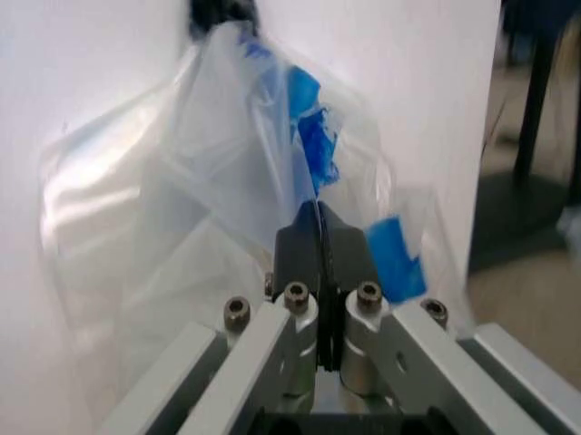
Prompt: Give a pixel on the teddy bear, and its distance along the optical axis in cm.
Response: not in frame

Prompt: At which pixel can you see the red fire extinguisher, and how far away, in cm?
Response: not in frame

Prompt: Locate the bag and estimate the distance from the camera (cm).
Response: [209, 181], 23 centimetres

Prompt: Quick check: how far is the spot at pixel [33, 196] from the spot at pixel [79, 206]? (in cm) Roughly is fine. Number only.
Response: 4

